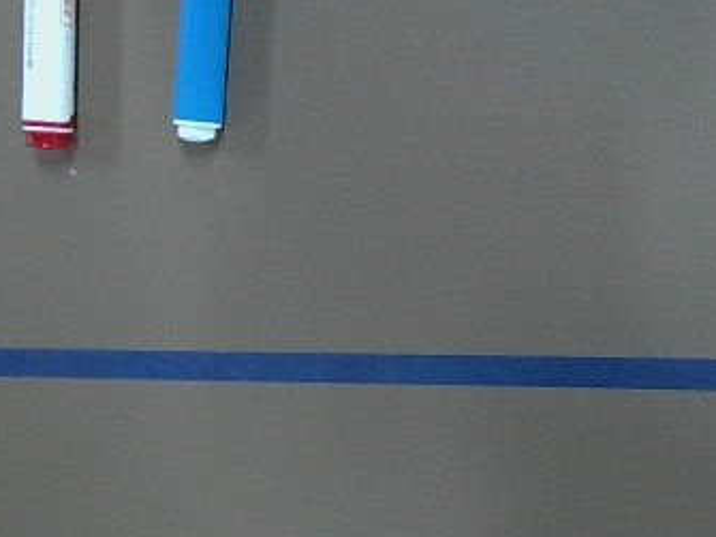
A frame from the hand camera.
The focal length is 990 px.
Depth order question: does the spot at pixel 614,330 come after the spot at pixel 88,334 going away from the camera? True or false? false
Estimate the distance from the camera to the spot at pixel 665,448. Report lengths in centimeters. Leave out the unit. 30
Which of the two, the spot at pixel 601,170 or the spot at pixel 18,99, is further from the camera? spot at pixel 18,99
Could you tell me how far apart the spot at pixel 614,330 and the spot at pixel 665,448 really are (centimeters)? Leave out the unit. 4
